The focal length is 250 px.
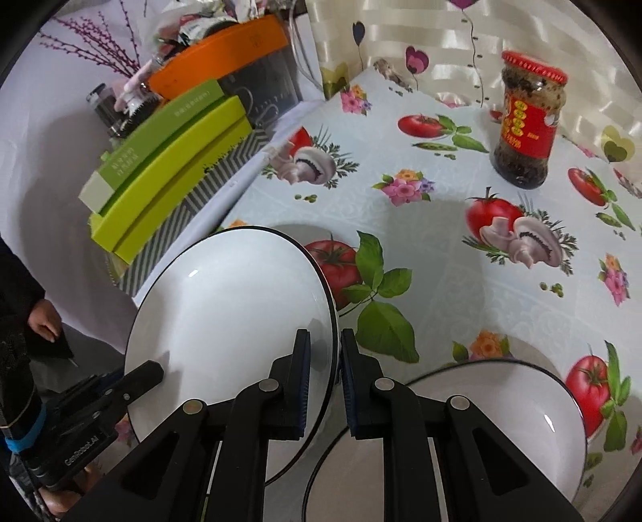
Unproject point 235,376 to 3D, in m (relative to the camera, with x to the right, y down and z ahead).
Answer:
(-0.057, 0.070, 0.151)

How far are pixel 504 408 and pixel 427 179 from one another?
0.210 meters

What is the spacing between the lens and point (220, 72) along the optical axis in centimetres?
25.5

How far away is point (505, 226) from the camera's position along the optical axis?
16.7 centimetres

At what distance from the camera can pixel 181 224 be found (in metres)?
0.299

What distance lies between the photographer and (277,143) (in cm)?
35.7

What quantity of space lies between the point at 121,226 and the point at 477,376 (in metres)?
0.369

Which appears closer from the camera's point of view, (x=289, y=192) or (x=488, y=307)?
(x=488, y=307)

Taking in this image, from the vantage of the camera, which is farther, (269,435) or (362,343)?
(362,343)

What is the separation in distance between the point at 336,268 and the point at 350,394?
129 mm

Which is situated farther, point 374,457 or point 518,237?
point 518,237

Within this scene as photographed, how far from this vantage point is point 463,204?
0.192m

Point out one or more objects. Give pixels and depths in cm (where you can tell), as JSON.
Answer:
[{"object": "vegetable-print tablecloth", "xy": [421, 169], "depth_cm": 22.8}, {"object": "red-labelled jar", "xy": [525, 121]}]

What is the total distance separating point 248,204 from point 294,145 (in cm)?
9.0

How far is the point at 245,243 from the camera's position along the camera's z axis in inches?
6.72

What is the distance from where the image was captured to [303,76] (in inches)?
15.11

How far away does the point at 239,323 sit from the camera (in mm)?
167

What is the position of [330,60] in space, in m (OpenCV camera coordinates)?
(0.013, -0.280, 0.237)
